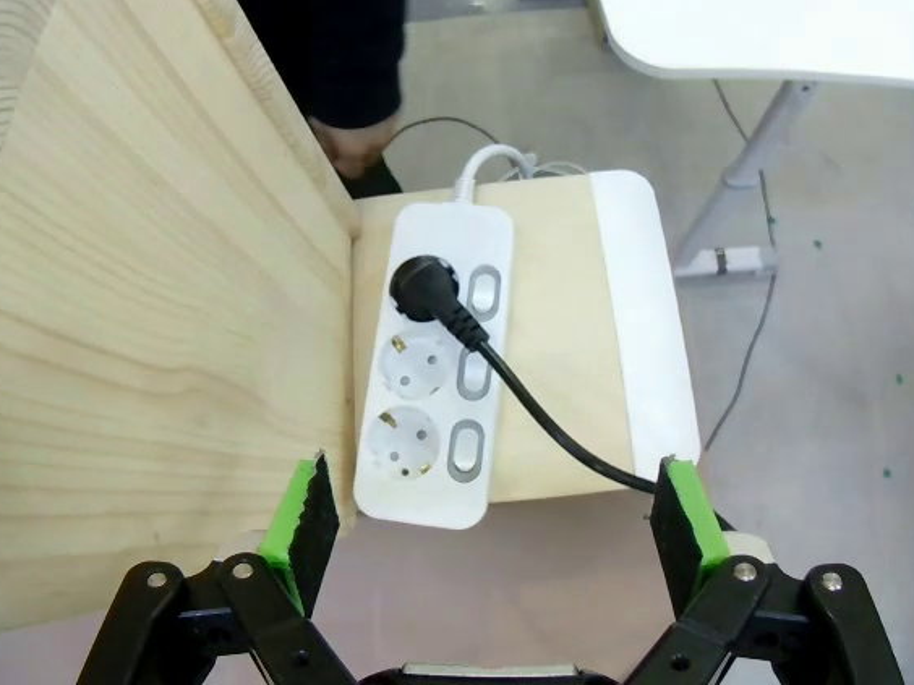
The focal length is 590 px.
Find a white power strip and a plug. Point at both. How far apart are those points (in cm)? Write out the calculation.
White power strip: pixel (433, 394), depth ~ 30.3 cm
Plug: pixel (423, 287), depth ~ 29.6 cm
Offset in the image plane ~ 5.5 cm
Depth offset = 30.3 - 29.6 = 0.7 cm
Distance = sqrt(offset in the image plane**2 + depth offset**2) = sqrt(5.5**2 + 0.7**2) = 5.5 cm
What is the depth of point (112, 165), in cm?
12.6
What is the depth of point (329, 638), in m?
0.35
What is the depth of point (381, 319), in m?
0.32
